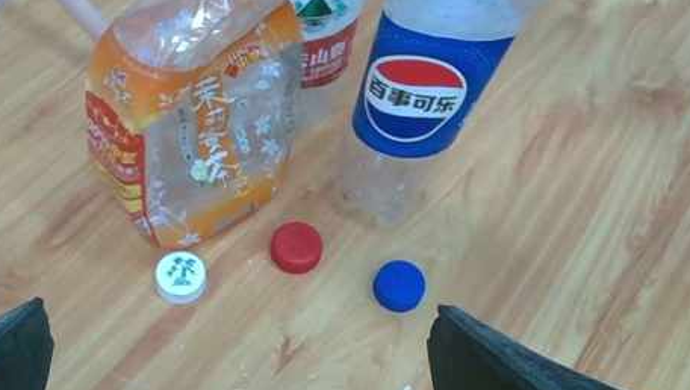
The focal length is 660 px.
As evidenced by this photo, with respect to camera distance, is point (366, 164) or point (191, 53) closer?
point (191, 53)

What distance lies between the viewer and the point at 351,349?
380mm

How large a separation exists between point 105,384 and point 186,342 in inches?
2.01

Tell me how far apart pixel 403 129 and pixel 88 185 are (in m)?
0.209

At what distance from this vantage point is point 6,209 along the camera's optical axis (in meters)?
0.389

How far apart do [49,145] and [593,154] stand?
381mm

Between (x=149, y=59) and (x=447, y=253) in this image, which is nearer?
(x=149, y=59)

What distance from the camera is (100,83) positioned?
298 mm

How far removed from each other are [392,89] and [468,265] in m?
0.150

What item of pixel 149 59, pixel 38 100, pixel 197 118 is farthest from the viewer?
pixel 38 100

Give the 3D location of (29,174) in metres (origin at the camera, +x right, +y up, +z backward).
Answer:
(-0.207, 0.014, -0.406)

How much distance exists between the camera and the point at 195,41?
0.291 metres

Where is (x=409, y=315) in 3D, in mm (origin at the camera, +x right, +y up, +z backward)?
(37, -72, -399)

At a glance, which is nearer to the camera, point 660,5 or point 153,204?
point 153,204

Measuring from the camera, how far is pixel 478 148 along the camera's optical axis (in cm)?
48.2

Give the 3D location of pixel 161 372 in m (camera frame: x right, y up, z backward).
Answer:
(-0.103, -0.099, -0.350)

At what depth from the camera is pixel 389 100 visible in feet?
1.079

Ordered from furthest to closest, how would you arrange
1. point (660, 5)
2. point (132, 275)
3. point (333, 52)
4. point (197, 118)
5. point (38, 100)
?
point (660, 5)
point (38, 100)
point (333, 52)
point (132, 275)
point (197, 118)

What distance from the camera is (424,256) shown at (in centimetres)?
42.4

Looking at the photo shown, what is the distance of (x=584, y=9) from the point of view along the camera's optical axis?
23.16 inches

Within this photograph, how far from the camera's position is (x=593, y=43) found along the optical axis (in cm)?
56.5

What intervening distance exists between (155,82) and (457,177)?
0.797ft

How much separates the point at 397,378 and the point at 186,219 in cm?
15.0
